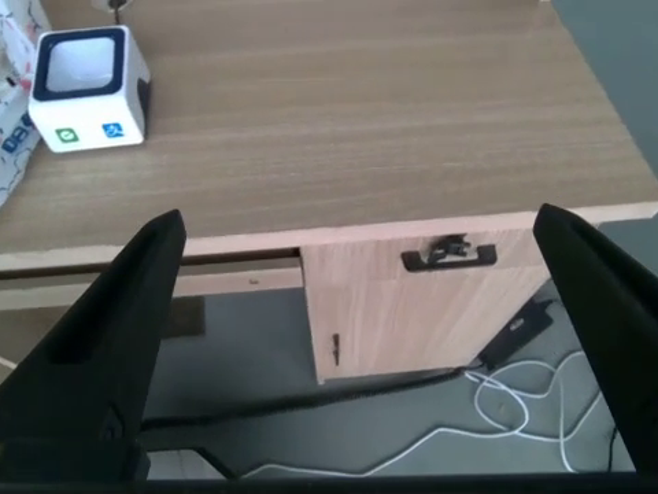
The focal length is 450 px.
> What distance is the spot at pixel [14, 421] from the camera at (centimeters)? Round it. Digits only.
6
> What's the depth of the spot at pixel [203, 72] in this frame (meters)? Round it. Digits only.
0.53
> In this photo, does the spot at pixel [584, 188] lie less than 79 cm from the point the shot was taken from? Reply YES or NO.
YES
